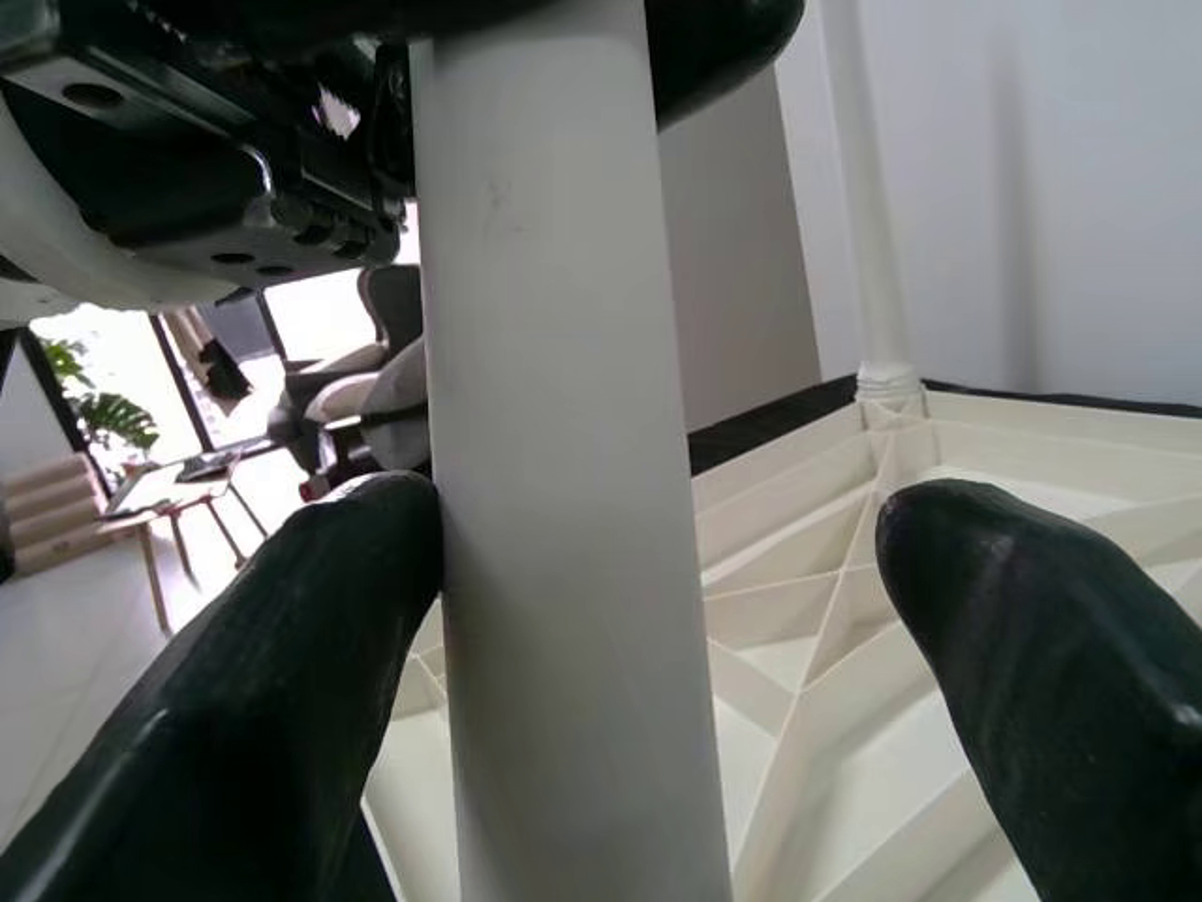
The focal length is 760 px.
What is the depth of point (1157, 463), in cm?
40.6
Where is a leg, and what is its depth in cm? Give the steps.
Position in the image: (566, 472)
Edges: (432, 464), (685, 448)
Span in the image = √((685 − 432)² + (464 − 448)²) = 254 px
Actual span ≈ 3.2 cm
Distance from the camera = focal length × actual span ÷ span in the image = 760 × 3.2 ÷ 254 = 9.6 cm
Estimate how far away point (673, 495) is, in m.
0.090
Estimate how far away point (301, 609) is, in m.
0.066
